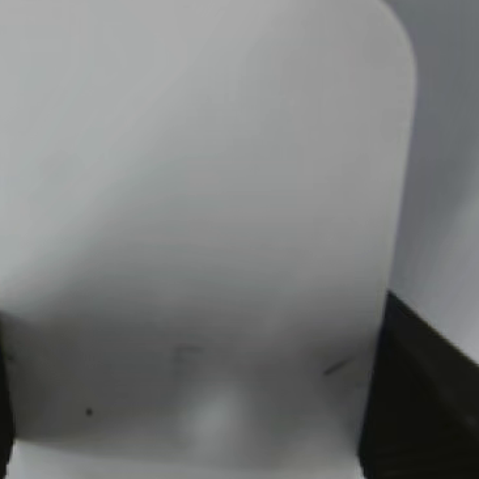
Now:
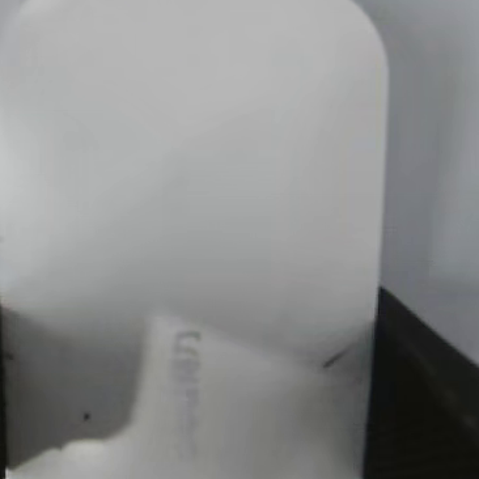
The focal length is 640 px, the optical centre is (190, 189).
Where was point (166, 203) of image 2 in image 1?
out of view
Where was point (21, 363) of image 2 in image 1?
moved
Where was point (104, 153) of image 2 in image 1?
out of view
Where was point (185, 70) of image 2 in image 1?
out of view
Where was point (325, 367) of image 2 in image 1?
moved
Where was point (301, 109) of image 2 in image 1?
out of view
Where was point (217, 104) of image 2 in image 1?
out of view
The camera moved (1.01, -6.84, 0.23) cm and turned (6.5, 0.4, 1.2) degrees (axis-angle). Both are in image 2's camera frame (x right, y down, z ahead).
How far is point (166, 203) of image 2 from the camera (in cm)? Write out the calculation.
In image 1: out of view, so can't triangulate
Depth by eye: about 9.7 cm
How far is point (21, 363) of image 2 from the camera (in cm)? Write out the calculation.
In image 1: it moved, so can't triangulate
Depth by eye: about 10.3 cm
